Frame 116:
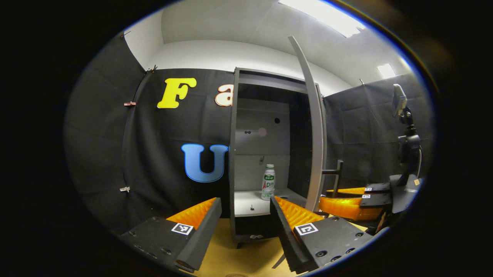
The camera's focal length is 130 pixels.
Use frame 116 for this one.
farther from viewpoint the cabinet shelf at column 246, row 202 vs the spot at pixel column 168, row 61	The spot at pixel column 168, row 61
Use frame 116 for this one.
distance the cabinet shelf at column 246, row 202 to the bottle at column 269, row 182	6.0 inches
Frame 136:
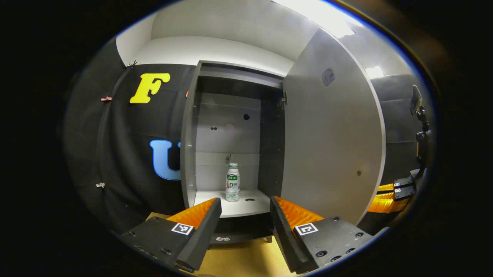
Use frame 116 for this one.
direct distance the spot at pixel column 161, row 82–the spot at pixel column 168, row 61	14.9 inches
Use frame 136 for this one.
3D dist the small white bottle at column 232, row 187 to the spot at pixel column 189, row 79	36.5 inches
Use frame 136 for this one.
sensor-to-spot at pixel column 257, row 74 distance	17.3 inches
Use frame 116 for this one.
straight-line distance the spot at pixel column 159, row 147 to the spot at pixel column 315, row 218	36.7 inches
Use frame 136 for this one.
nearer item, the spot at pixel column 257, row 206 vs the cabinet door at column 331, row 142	The cabinet door at column 331, row 142
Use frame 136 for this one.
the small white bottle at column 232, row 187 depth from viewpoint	19.7 inches
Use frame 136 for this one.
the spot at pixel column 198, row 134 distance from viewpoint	24.1 inches
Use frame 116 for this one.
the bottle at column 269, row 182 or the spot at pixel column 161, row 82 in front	The bottle at column 269, row 182
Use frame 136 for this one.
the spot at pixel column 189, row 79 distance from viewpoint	31.4 inches
